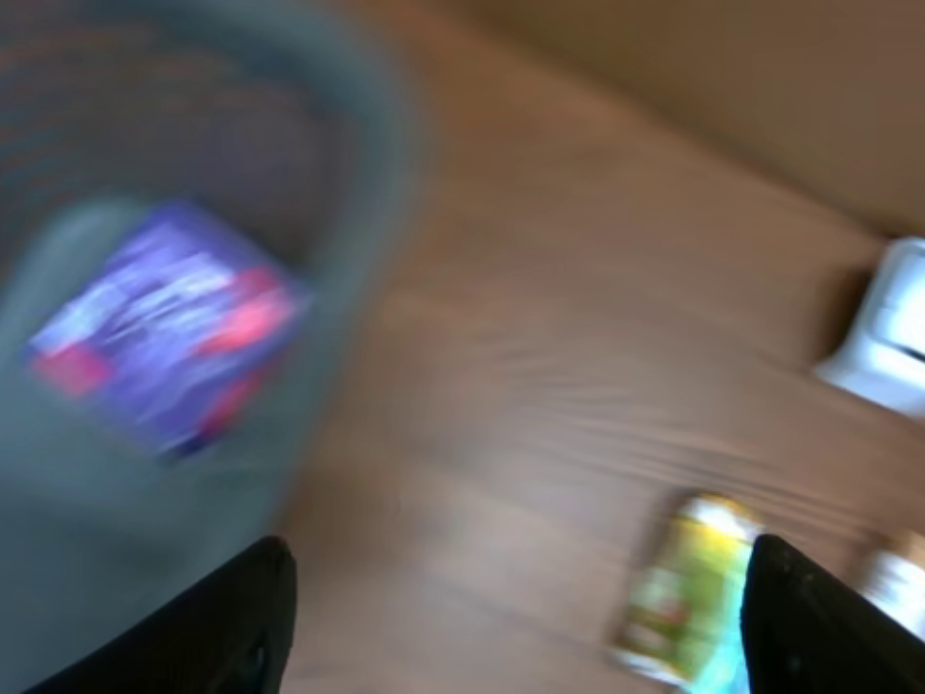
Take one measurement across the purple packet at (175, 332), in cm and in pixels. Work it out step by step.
Real size ~ 12.2 cm
Opposite edges: (100, 272), (252, 394)
Size in pixels = sqrt((252 - 100)**2 + (394 - 272)**2) = 195 px
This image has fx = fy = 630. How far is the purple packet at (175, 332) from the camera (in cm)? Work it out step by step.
Distance = focal length * real size / size in pixels = 630 * 12.2 / 195 = 39.4 cm
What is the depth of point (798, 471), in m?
0.541
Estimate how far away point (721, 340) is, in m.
0.556
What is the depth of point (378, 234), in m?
0.524
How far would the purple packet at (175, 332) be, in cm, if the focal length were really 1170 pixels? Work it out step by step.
Distance = focal length * real size / size in pixels = 1170 * 12.2 / 195 = 73.2 cm
